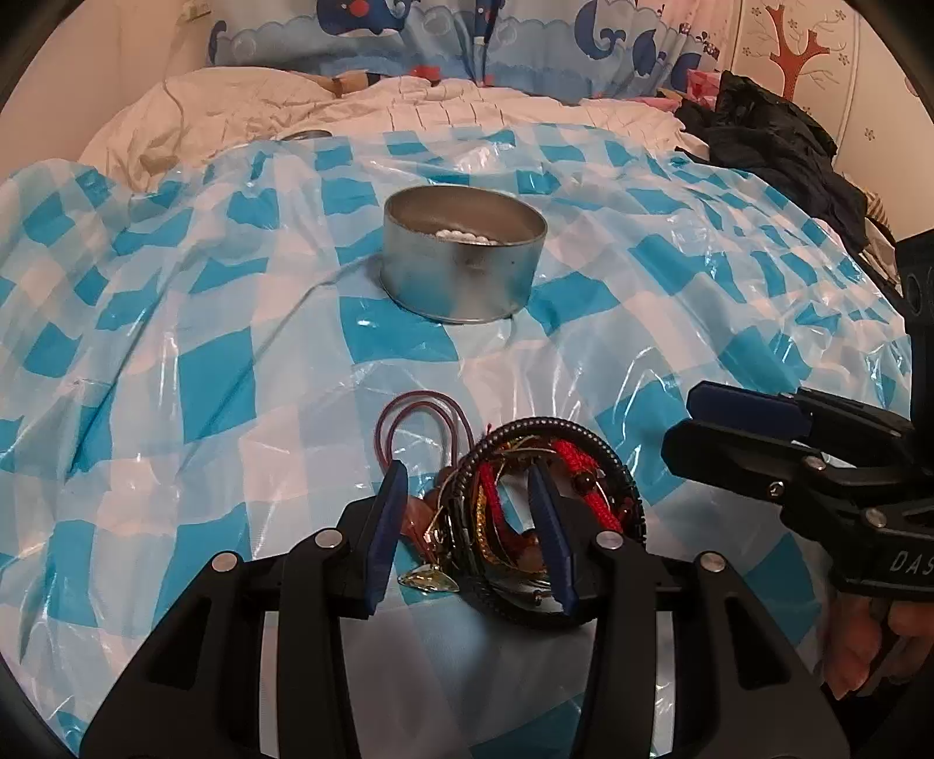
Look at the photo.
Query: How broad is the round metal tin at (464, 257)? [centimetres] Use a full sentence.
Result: The physical width of the round metal tin at (464, 257) comes out to 8.8 centimetres.
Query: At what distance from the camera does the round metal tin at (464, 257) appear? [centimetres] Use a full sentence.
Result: The z-distance from the camera to the round metal tin at (464, 257) is 17.0 centimetres.
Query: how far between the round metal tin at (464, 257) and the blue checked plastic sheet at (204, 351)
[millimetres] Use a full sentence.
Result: From the round metal tin at (464, 257) to the blue checked plastic sheet at (204, 351) it is 153 millimetres.
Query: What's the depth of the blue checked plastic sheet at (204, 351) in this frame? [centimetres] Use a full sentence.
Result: Seen from the camera, the blue checked plastic sheet at (204, 351) lies at a depth of 16.4 centimetres.
